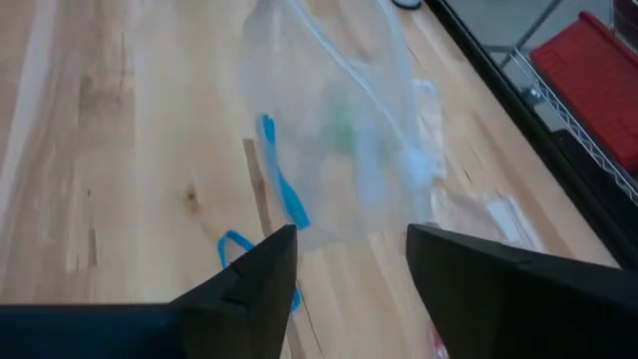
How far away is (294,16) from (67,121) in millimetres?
299

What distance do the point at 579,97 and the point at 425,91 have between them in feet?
3.444

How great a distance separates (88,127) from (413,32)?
44.5 centimetres

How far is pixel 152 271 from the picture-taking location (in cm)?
22.4

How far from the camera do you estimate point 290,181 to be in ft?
0.958

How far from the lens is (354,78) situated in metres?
0.395

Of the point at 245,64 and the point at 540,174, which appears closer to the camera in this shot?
the point at 245,64

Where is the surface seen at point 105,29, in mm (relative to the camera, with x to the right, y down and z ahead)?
(-228, -160, 337)

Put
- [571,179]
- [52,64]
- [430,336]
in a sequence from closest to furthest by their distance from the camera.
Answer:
[430,336] → [52,64] → [571,179]

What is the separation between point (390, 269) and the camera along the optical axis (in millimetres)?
269

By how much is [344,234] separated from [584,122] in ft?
4.048

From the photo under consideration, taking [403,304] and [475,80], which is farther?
[475,80]

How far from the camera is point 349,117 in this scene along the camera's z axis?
355 millimetres

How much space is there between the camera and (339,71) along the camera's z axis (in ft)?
1.296

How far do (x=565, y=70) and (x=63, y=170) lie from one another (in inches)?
57.83

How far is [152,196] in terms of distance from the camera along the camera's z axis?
0.829 ft

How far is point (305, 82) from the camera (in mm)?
370

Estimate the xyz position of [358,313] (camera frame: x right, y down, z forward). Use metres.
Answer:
(0.028, 0.100, 0.243)

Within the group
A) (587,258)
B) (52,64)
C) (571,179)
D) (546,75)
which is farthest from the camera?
(546,75)

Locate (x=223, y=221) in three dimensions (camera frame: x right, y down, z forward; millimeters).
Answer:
(-77, 32, 257)

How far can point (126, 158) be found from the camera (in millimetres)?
265

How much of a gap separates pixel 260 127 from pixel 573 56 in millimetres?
1327
